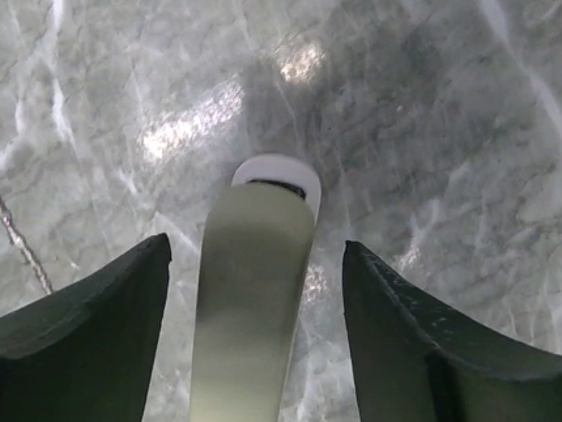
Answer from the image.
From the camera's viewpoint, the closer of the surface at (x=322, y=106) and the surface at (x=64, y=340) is the surface at (x=64, y=340).
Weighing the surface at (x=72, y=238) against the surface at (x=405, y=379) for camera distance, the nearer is the surface at (x=405, y=379).
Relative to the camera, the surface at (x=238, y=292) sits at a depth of 13.7 centimetres.
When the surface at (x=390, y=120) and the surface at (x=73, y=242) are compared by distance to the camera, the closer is the surface at (x=390, y=120).
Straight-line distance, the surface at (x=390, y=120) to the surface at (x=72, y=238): 12.4 centimetres.
